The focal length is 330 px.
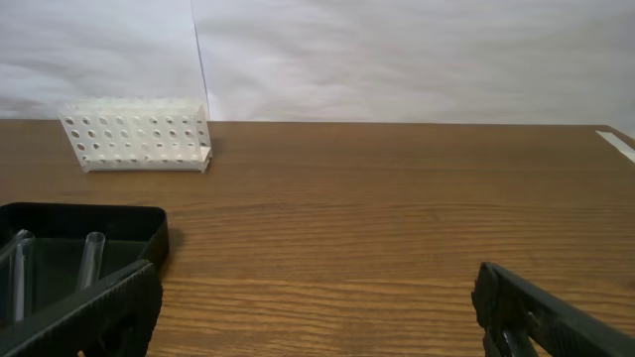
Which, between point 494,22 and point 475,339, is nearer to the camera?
point 475,339

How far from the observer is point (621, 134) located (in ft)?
1.933

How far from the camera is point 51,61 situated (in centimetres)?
57.4

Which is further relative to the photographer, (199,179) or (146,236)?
(199,179)

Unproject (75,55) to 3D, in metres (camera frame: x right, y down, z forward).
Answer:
(-0.423, -0.223, 0.567)

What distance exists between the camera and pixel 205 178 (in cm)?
46.0

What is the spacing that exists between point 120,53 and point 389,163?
0.501m

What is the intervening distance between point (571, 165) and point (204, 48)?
62.7 cm

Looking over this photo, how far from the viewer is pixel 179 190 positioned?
434mm

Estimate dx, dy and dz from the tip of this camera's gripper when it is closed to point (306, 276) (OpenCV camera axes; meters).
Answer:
(-0.010, 0.061, 0.215)

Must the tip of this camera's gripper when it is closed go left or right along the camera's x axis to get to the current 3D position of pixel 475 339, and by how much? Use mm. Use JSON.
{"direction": "right", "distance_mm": 129}

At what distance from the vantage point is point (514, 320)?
0.257ft

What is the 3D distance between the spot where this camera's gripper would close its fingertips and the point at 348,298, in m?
0.210

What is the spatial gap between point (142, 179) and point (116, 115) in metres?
0.093

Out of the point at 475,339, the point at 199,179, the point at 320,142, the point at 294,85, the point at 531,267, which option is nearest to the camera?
the point at 475,339

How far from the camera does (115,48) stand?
561mm

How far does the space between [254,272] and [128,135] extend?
0.939 ft

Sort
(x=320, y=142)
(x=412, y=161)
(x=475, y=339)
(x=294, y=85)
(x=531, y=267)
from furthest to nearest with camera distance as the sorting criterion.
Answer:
(x=294, y=85) > (x=320, y=142) > (x=412, y=161) > (x=531, y=267) > (x=475, y=339)

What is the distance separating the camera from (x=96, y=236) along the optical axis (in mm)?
347

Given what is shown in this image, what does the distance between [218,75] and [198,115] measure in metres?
0.178

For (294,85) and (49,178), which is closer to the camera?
(49,178)

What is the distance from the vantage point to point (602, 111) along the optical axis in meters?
0.606

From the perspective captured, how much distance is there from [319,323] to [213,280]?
110 millimetres

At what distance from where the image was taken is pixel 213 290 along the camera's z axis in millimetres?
299

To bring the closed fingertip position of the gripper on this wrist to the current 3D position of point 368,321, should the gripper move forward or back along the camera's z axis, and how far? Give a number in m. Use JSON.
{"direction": "forward", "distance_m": 0.175}

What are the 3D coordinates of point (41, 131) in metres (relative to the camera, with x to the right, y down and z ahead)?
(-0.500, -0.091, 0.586)

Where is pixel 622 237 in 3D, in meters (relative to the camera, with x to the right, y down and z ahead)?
(0.345, 0.063, 0.363)
